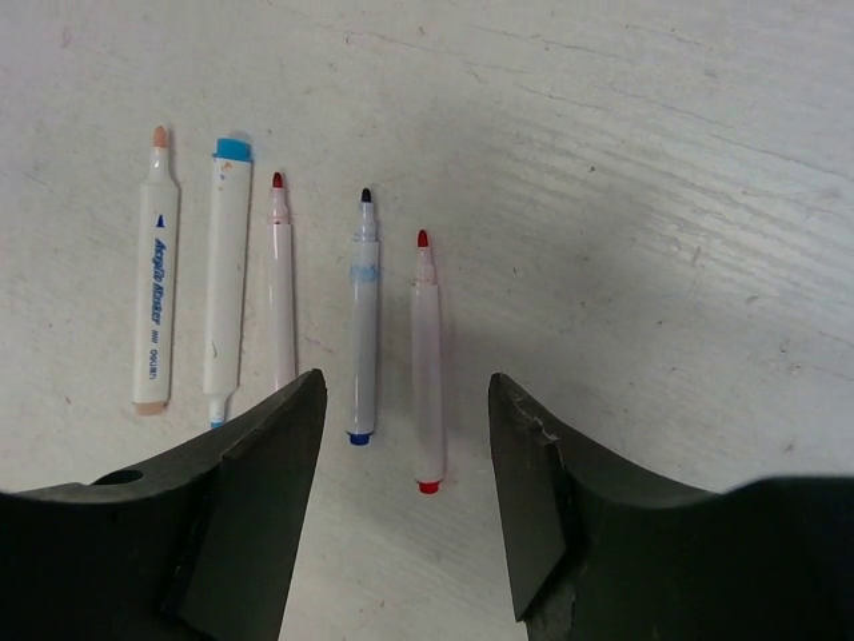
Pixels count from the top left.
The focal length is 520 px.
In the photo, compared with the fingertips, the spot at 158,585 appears lower.
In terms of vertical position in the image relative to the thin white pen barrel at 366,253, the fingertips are further down.
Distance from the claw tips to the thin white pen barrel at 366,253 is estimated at 0.048 metres.
